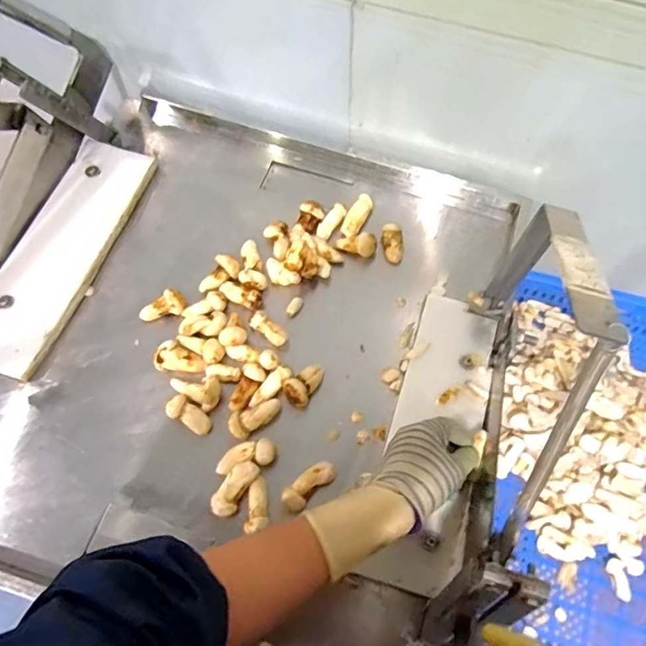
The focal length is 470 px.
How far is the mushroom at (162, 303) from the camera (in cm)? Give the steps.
Edge pixels: (144, 321), (179, 292)
Actual span ≈ 5.4 cm
Span in pixels = √((179 - 144)² + (321 - 292)²) = 45 px
Distance from the camera = focal length × actual span / span in pixels = 470 × 5.4 / 45 = 56.4 cm
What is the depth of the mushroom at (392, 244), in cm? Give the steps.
Edge pixels: (392, 223), (393, 265)
Actual span ≈ 5.5 cm
Span in pixels = √((393 - 392)² + (265 - 223)²) = 42 px
Distance from the camera = focal length × actual span / span in pixels = 470 × 5.5 / 42 = 61.5 cm
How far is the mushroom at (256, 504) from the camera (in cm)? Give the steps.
Edge pixels: (261, 475), (254, 532)
Actual span ≈ 5.9 cm
Span in pixels = √((261 - 254)² + (532 - 475)²) = 57 px
Distance from the camera = focal length × actual span / span in pixels = 470 × 5.9 / 57 = 48.6 cm
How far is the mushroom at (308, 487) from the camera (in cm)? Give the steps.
Edge pixels: (285, 508), (332, 463)
Actual span ≈ 6.8 cm
Span in pixels = √((332 - 285)² + (508 - 463)²) = 65 px
Distance from the camera = focal length × actual span / span in pixels = 470 × 6.8 / 65 = 49.2 cm
